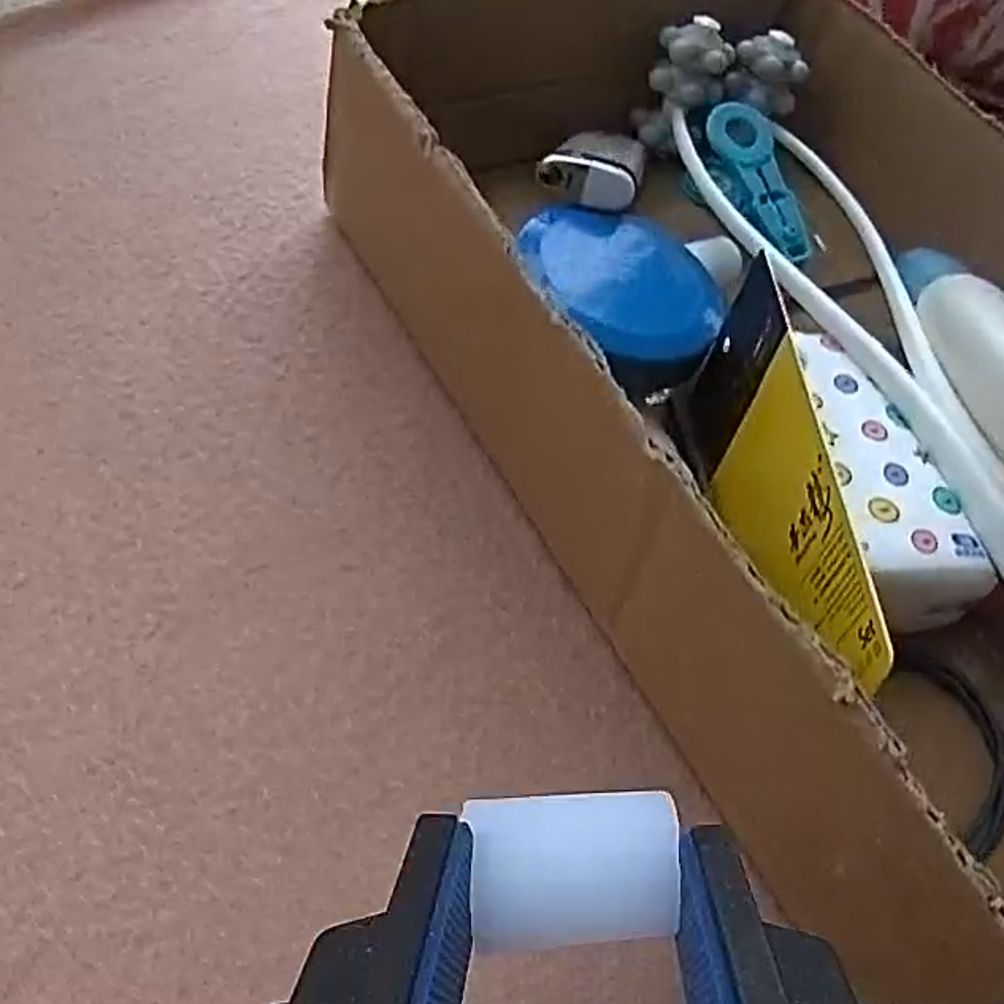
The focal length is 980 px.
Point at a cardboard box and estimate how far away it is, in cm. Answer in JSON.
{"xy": [449, 84], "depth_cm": 24.2}
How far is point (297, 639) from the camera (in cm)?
19.4
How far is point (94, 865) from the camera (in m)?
0.163
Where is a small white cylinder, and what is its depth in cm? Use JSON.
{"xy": [563, 871], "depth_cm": 12.0}
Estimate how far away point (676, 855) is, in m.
0.121
